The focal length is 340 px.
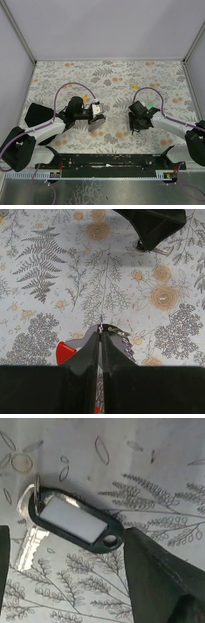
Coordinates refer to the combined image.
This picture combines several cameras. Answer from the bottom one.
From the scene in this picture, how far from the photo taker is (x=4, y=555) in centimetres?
13.7

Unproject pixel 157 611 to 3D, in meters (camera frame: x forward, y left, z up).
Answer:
(0.100, -0.015, -0.025)

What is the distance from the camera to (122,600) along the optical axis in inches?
7.48

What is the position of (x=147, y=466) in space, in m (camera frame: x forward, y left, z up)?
(0.146, -0.019, 0.023)

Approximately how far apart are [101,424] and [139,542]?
4.9 centimetres

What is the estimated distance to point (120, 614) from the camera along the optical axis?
0.643 feet

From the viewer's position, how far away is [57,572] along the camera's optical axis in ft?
0.583

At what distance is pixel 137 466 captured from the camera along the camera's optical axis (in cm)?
14.6

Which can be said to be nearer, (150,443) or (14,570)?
(150,443)

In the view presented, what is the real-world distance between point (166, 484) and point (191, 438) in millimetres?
23

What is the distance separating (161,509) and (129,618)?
7.2 cm

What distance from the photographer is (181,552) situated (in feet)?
0.565

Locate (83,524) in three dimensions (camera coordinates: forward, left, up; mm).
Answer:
(161, 9, -1)

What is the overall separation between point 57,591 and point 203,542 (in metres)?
0.079

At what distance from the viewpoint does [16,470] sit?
0.145 m

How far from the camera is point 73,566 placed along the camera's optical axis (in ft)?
0.577

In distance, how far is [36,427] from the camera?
0.134 metres

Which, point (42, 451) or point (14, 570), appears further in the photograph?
point (14, 570)

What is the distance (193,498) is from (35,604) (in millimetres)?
102
